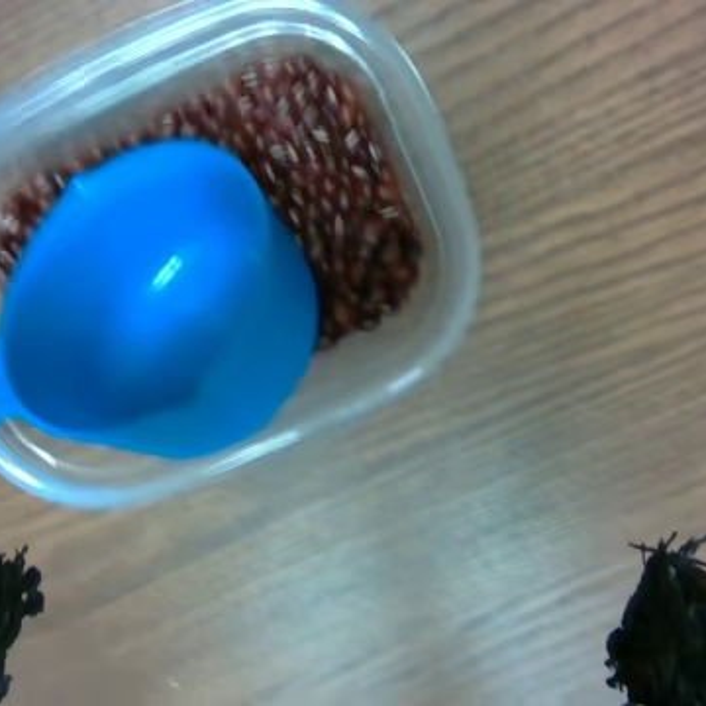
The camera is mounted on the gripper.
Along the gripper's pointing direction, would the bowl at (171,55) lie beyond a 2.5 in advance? Yes
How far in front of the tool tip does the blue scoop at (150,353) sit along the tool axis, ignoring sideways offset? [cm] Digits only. 10.7
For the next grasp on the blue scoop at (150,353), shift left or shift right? left
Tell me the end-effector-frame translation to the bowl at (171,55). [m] left by 0.041, up by 0.072, forward by 0.108
